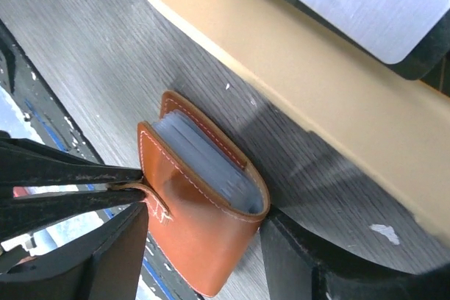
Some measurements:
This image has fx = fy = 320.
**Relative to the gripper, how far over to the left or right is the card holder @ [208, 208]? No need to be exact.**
3 mm to the right

